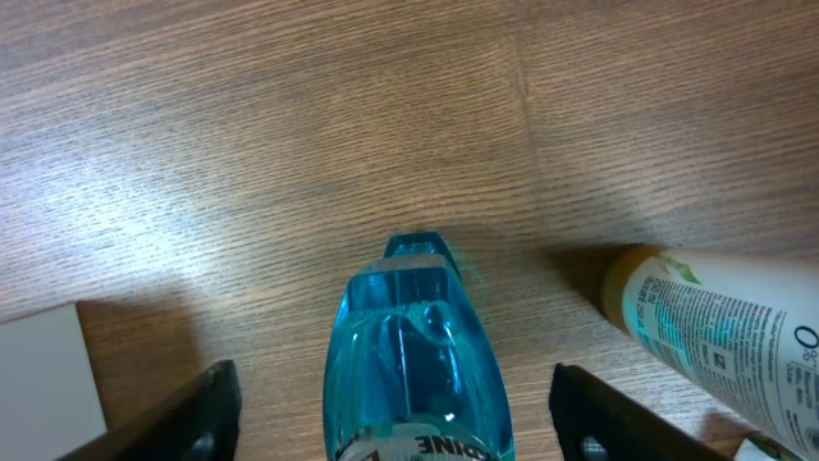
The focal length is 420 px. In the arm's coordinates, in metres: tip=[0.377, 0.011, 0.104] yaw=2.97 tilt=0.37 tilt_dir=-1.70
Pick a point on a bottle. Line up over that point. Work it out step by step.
Bottle: at (718, 309)
Going straight down, the gripper lands at: (404, 381)
Error right in the image ≈ 0.096 m
Error up in the image ≈ 0.009 m
Image right, in the arm's axes = (cos(yaw), sin(yaw)) = (cos(2.97), sin(2.97)) = (-0.985, 0.171)
Image up, in the arm's axes = (-sin(yaw), cos(yaw)) = (-0.171, -0.985)
Move = error right × image right + error up × image up = 0.096 × (-0.985, 0.171) + 0.009 × (-0.171, -0.985) = (-0.096, 0.008) m
Target = tip + move = (0.377, 0.011) + (-0.096, 0.008) = (0.281, 0.019) m
Length of the move = √((-0.096)² + 0.008²) = 0.096 m
Lined up before moving (within 0.02 m)? 0.096 ≥ 0.02, so no
